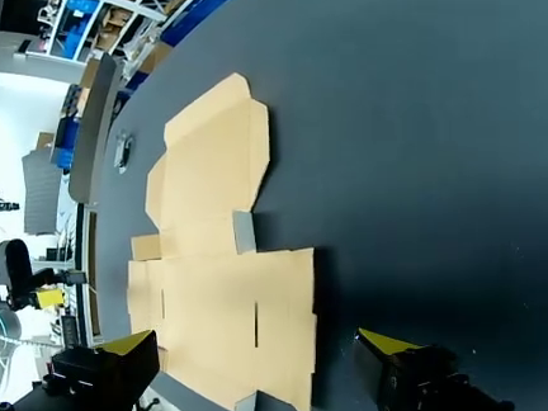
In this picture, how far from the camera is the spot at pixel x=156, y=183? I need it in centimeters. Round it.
Approx. 40 centimeters.
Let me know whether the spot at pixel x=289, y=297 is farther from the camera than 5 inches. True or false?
True.
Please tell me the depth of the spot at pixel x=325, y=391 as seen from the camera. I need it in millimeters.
Approx. 174 millimeters.
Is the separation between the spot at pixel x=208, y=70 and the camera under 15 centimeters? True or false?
False.
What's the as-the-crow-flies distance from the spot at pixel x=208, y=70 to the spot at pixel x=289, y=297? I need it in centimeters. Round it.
Approx. 35 centimeters.
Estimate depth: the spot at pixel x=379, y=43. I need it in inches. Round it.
Approx. 8 inches.
